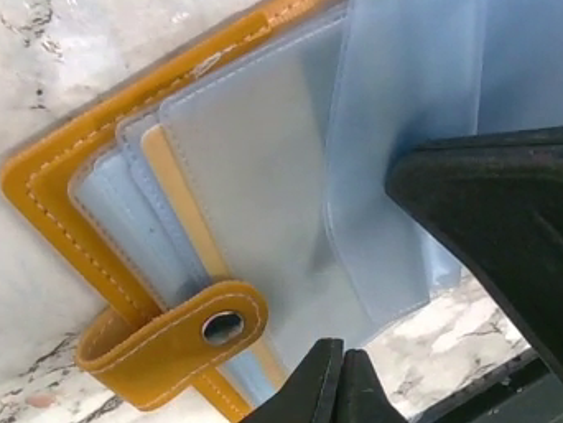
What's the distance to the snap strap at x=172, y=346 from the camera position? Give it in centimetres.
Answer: 14.3 cm.
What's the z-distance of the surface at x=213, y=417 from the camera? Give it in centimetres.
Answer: 18.4 cm.
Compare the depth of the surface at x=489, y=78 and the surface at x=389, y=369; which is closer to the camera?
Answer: The surface at x=489, y=78.
